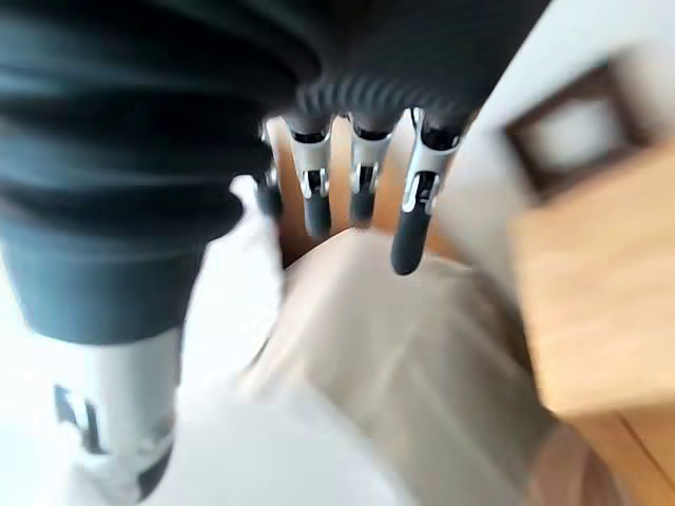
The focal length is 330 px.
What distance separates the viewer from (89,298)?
6.4 centimetres

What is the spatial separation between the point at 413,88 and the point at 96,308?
79 mm

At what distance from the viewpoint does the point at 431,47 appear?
0.206ft

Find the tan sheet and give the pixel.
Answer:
[401,347]

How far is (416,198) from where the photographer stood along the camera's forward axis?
0.444 feet

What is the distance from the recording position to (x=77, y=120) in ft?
0.147

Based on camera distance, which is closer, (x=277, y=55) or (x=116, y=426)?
(x=277, y=55)

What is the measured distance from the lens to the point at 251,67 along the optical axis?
0.170ft

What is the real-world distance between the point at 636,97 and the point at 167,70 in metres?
0.719

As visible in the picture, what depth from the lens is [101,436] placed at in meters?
0.093

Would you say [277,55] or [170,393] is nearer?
[277,55]

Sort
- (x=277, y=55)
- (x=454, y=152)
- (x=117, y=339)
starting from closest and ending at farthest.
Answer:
(x=277, y=55), (x=117, y=339), (x=454, y=152)

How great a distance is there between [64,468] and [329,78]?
135mm

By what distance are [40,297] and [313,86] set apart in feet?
0.217

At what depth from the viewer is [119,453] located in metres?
0.098

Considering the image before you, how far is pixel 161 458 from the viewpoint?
0.109 m

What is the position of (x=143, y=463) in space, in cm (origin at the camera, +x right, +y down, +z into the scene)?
(-5.5, 6.1, 10.4)

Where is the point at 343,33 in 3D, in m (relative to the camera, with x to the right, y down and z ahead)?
(0.004, -0.039, 0.055)
